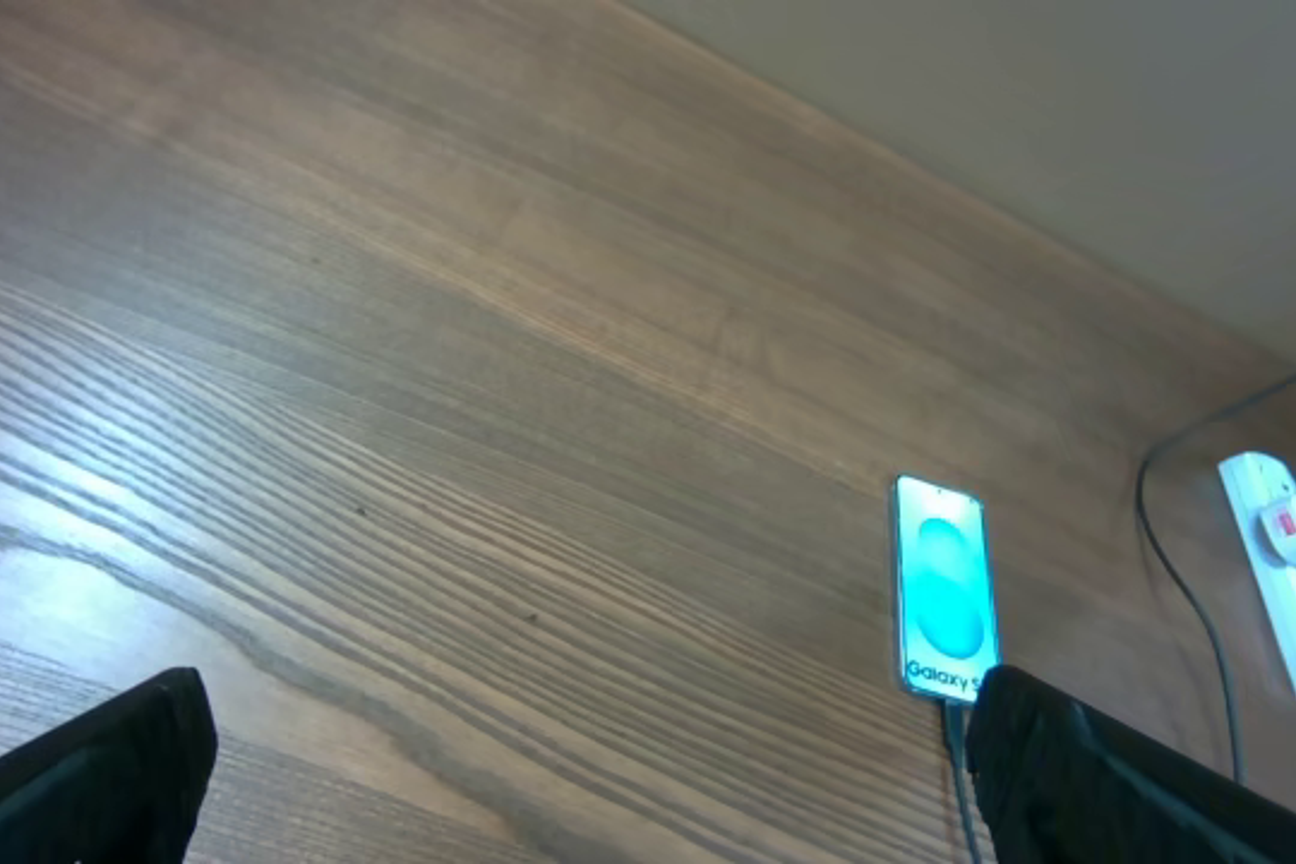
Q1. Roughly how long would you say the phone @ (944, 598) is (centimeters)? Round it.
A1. around 14 centimeters

